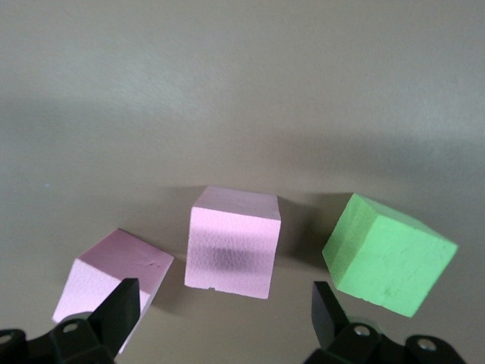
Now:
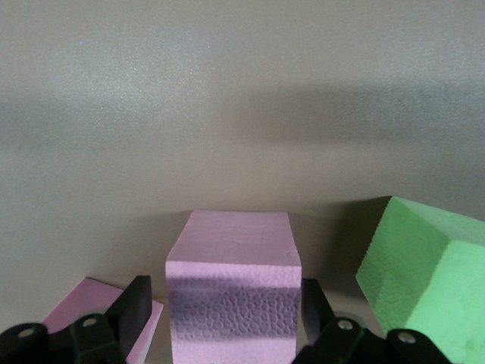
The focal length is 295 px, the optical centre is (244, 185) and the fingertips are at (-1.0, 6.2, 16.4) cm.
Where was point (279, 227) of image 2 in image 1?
[269, 202]
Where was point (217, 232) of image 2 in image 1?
[225, 198]
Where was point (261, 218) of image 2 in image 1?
[257, 196]
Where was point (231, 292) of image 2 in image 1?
[232, 233]
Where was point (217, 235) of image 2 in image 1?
[226, 200]
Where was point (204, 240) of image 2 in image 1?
[217, 201]
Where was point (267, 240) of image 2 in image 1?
[259, 206]
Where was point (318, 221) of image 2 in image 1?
[298, 206]
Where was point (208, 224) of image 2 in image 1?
[219, 194]
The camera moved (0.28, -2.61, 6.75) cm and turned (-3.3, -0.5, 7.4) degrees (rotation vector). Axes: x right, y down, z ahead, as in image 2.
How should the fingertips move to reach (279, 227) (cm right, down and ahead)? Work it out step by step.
Match in image 1: (269, 202)
Lens distortion: small
With the camera's turn undone = (269, 202) rotated by (3.3, 0.5, -7.4) degrees = (272, 182)
Disparity in y = 182 - 227 = -45 px
Pixels from centre = 182 - 185 = -3 px
Depth = (focal length × move down - pixels from centre × move ahead) / disparity = (295 × (-2.61) - (-3) × 6.75) / (-45) = (-769.95 - (-20.25)) / (-45) = -749.7 / (-45) = 16.7 cm
Right of the camera = (x - centre x) × depth / focal length = (279 - 244) × 16.7 / 295 = 2.0 cm
Down from the camera = (y - centre y) × depth / focal length = (227 - 185) × 16.7 / 295 = 2.4 cm
From the fingertips = (right, down, depth) - fingertips = (2.0, 2.4, 16.7) - (-1.0, 6.2, 16.4) = (3.0, -3.8, 0.3) cm
Between the fingers? no
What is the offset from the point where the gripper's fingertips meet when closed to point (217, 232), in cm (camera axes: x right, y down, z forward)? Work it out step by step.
Match in image 1: (225, 198)
Lens distortion: small
With the camera's turn undone = (225, 198) rotated by (3.3, 0.5, -7.4) degrees = (228, 183)
Disparity in y = 183 - 232 = -49 px
Pixels from centre = 183 - 185 = -2 px
Depth = (focal length × move down - pixels from centre × move ahead) / disparity = (295 × (-2.61) - (-2) × 6.75) / (-49) = (-769.95 - (-13.5)) / (-49) = -756.45 / (-49) = 15.4 cm
Right of the camera = (x - centre x) × depth / focal length = (217 - 244) × 15.4 / 295 = -1.4 cm
Down from the camera = (y - centre y) × depth / focal length = (232 - 185) × 15.4 / 295 = 2.5 cm
From the fingertips = (right, down, depth) - fingertips = (-1.4, 2.5, 15.4) - (-1.0, 6.2, 16.4) = (-0.4, -3.7, -1.0) cm
Between the fingers? no
